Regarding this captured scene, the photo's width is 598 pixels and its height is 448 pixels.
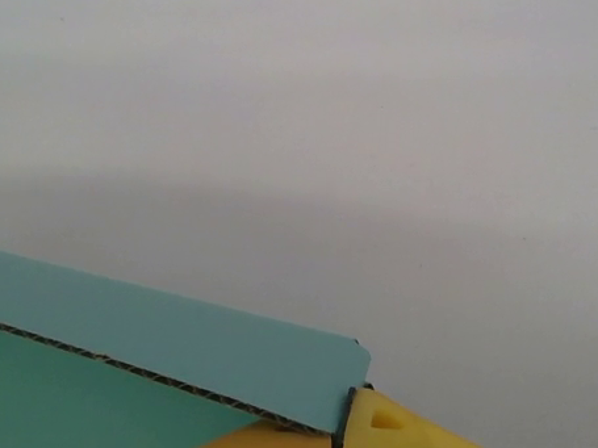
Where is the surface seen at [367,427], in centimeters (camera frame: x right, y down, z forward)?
(1.1, 3.2, 7.8)

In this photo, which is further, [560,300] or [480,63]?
[480,63]

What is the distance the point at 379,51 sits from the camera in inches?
11.60

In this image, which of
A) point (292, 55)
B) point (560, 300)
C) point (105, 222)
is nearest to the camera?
point (560, 300)

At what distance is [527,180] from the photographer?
23.8 cm

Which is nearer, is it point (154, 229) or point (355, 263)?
point (355, 263)

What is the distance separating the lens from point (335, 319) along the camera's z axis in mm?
221

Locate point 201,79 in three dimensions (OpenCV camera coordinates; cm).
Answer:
(-5.6, -8.4, 30.6)

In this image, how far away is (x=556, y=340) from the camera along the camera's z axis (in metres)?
0.200

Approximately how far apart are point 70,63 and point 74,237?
12.9 centimetres

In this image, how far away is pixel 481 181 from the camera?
242 millimetres

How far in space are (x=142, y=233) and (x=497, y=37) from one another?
0.726 ft

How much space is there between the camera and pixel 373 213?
243 millimetres

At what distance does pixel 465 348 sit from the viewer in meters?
0.205

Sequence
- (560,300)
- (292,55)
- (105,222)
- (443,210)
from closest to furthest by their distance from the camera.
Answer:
(560,300), (443,210), (105,222), (292,55)

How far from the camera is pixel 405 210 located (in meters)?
0.241

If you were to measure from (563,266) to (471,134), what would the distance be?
3.19 inches

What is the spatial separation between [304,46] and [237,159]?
0.087 m

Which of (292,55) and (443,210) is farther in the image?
(292,55)

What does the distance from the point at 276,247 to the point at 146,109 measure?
4.82 inches

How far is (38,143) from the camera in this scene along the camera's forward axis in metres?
0.302

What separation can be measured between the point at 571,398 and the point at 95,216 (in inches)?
9.26

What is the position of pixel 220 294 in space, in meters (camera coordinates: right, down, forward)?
(-0.035, 0.032, 0.236)
